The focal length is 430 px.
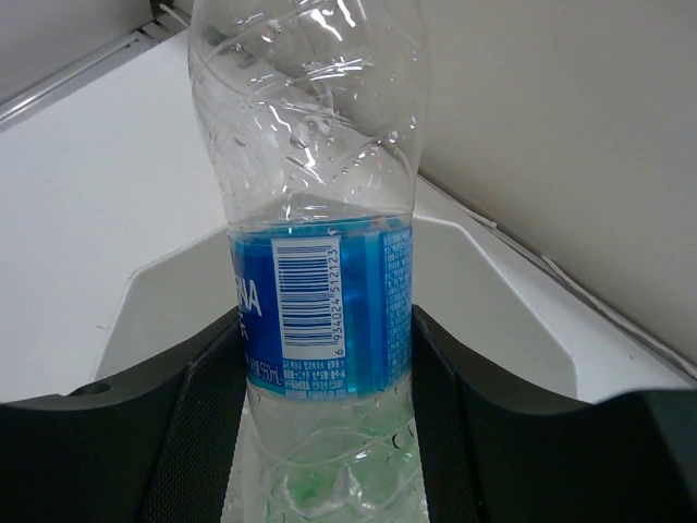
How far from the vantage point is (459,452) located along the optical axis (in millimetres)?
79

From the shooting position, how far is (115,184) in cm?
51.2

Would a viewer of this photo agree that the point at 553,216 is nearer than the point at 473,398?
No

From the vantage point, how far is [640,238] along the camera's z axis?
461 millimetres

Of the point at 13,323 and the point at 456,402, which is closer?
the point at 456,402

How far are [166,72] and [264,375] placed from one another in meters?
0.611

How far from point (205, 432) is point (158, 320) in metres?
0.111

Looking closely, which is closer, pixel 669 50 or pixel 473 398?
pixel 473 398

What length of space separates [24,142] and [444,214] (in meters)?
0.535

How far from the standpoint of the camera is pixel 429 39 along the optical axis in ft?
1.469

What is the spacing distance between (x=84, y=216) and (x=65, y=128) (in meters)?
0.135

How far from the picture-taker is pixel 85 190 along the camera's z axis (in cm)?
50.3

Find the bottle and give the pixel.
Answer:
(317,208)

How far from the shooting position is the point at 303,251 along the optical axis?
0.107 meters

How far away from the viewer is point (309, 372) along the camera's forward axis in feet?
0.377

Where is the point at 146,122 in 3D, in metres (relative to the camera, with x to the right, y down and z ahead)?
(-0.266, -0.191, 0.556)

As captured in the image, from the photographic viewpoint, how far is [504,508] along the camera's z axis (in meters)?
0.064

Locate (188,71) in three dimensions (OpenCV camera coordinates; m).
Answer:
(-0.228, -0.280, 0.602)
